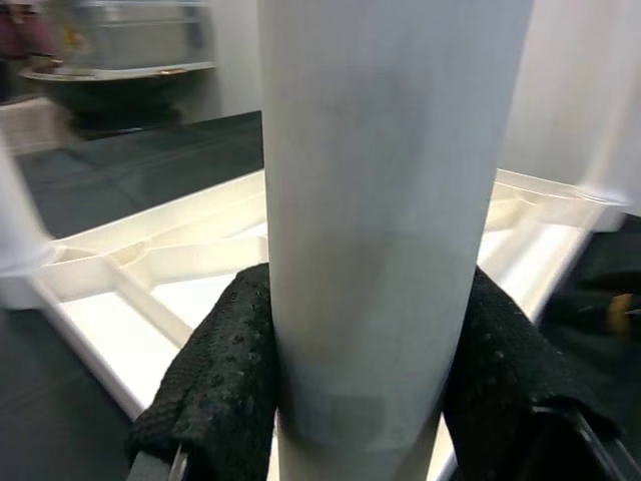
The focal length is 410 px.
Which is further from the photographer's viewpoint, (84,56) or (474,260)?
(84,56)

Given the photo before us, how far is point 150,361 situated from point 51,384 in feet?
0.199

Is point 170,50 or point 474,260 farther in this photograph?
point 170,50

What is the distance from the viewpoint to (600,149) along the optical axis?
0.488m

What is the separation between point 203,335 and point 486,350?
0.146 feet

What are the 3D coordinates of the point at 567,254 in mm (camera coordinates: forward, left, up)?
(370, -221, -13)

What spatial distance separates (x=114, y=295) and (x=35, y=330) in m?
0.056

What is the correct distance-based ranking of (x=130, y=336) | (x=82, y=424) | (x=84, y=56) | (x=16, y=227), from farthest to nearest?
1. (x=84, y=56)
2. (x=16, y=227)
3. (x=130, y=336)
4. (x=82, y=424)

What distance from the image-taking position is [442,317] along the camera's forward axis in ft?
0.202

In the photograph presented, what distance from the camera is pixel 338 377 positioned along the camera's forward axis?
6.4 centimetres

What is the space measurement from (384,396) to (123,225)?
360mm

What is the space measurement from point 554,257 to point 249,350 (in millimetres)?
374

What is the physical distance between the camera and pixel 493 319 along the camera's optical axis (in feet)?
0.217

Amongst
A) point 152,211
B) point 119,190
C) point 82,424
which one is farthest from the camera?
point 119,190

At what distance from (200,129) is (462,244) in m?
0.808

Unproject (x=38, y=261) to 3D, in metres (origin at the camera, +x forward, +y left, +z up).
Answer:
(0.315, 0.221, -0.017)

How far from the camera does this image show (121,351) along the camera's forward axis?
0.837 ft

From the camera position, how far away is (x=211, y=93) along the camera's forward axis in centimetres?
87.7

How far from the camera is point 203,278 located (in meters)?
0.335

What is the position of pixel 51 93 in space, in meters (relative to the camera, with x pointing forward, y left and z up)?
(0.837, 0.562, 0.301)

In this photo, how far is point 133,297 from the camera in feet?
1.000

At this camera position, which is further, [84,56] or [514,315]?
[84,56]

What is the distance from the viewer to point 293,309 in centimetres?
6.4
